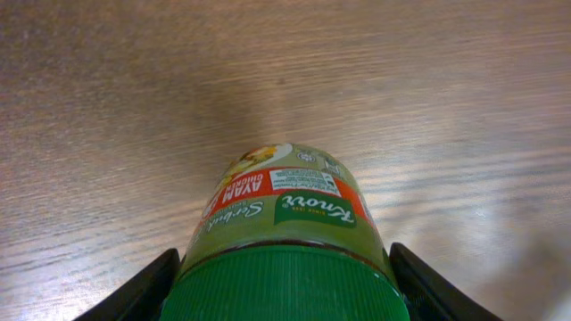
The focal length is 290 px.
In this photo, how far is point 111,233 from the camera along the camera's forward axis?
0.585 ft

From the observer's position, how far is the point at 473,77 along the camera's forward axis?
18.0 cm

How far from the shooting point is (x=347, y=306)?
0.062 metres

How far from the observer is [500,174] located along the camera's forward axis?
198 mm

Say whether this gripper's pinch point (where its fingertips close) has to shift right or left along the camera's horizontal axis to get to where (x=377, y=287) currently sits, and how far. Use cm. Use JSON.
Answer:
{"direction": "right", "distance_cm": 2.3}

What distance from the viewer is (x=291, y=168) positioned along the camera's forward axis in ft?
0.325

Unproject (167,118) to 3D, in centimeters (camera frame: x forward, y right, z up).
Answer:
(16.6, -6.9, 2.5)

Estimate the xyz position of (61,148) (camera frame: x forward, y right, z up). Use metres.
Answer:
(0.164, -0.129, 0.007)

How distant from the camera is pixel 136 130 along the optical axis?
0.545ft

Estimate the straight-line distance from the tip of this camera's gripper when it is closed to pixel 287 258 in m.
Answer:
0.030

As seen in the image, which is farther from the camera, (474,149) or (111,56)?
(474,149)

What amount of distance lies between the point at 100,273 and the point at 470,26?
277 mm

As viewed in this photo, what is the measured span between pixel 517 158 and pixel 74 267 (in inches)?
11.85

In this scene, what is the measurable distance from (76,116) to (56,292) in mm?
115

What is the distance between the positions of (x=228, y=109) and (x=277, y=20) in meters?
0.056

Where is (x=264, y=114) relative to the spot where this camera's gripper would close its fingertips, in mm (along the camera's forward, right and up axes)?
(77, -12, 61)

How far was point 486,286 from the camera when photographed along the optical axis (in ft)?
0.719

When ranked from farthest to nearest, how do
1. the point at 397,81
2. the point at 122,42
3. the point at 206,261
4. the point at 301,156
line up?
the point at 397,81 > the point at 122,42 > the point at 301,156 > the point at 206,261

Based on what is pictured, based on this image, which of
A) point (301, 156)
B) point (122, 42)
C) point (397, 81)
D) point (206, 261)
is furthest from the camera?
point (397, 81)

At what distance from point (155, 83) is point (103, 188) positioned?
7.1 centimetres

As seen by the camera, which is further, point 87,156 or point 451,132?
point 451,132

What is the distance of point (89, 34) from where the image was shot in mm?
152

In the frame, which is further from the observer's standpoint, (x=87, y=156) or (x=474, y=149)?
(x=474, y=149)

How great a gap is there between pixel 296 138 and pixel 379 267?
112 mm

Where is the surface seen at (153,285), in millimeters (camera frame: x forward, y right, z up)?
(72, -34, -31)

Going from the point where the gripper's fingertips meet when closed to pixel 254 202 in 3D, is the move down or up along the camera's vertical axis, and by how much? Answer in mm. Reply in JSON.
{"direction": "up", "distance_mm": 22}

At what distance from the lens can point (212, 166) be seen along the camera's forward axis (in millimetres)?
176
